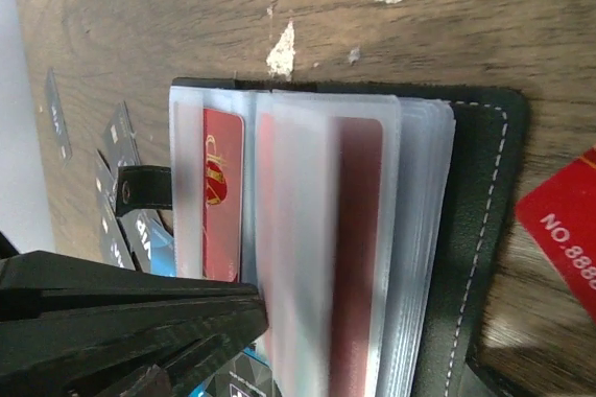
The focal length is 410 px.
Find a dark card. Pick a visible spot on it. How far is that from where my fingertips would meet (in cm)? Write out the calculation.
Where the fingertips would meet: pixel (315, 389), depth: about 9.5 cm
Dark card: pixel (58, 127), depth: about 39.9 cm
Ahead = object depth - fingertip depth = 39.9 - 9.5 = 30.4 cm
Right of the fingertips: about -24.9 cm
Down from the fingertips: about -14.8 cm
Total distance = sqrt(ahead^2 + right^2 + down^2) = sqrt(30.4^2 + (-24.9)^2 + (-14.8)^2) = 42.0 cm
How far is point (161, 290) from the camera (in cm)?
13.2
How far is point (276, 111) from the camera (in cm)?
11.2
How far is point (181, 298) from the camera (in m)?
0.134
